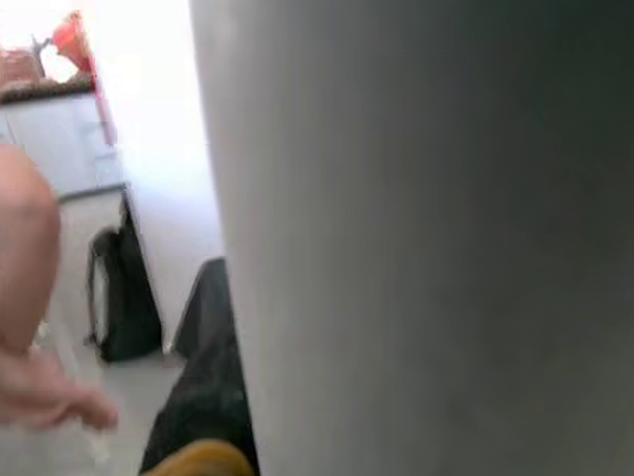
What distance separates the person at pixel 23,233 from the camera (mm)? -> 916 mm
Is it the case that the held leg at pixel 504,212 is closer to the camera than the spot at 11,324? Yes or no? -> yes
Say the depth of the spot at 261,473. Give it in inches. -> 2.8 in
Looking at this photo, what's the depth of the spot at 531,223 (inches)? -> 1.8 in
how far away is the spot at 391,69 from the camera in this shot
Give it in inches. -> 1.7 in
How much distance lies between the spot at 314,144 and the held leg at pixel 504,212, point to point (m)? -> 0.017 m
